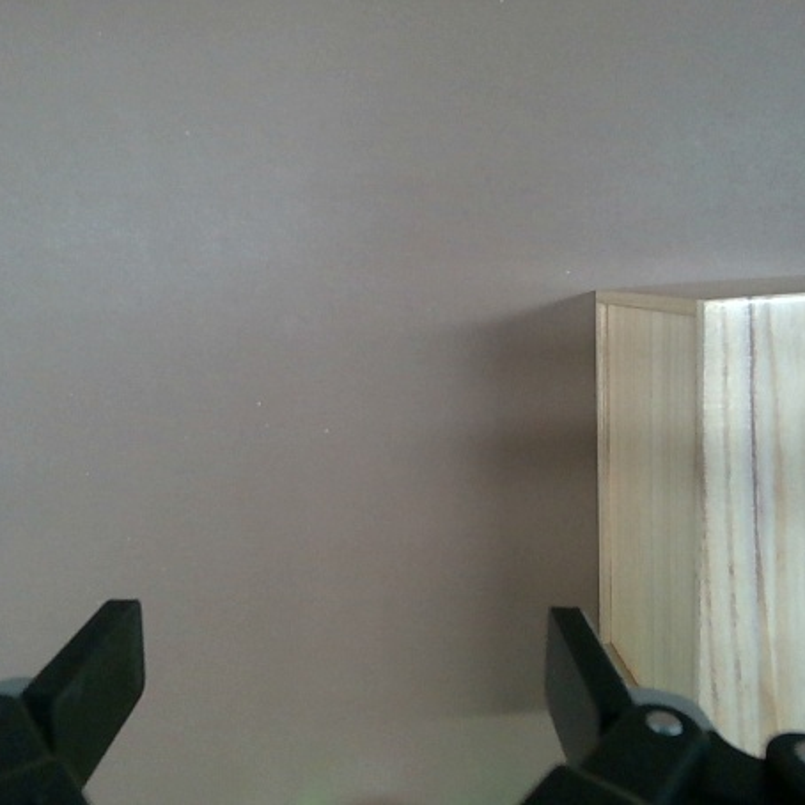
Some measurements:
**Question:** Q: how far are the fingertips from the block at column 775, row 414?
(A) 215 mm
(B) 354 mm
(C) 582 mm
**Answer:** B

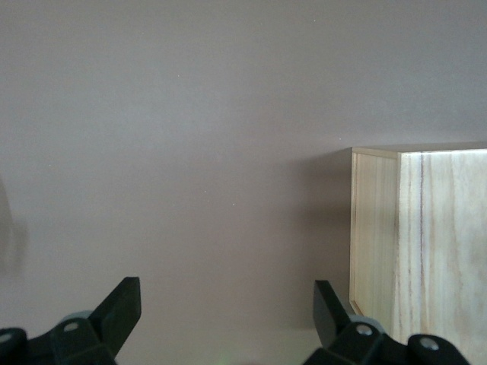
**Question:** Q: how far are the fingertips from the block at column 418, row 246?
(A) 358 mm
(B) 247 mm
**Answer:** A

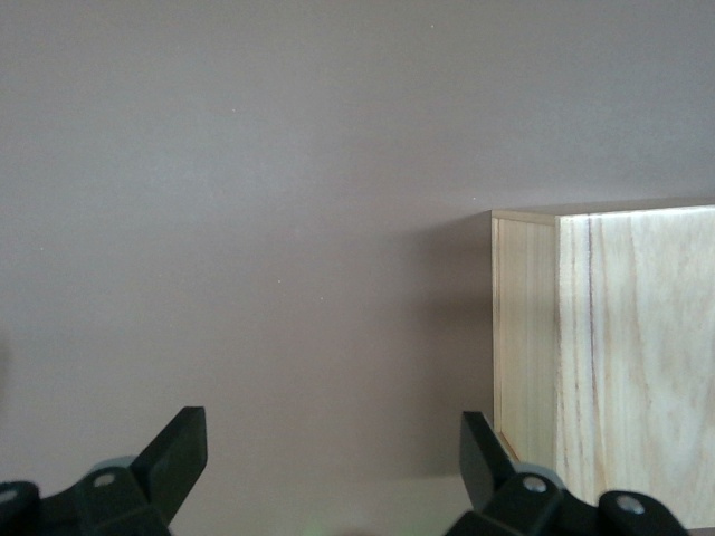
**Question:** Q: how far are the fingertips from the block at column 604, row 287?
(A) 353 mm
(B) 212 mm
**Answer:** A

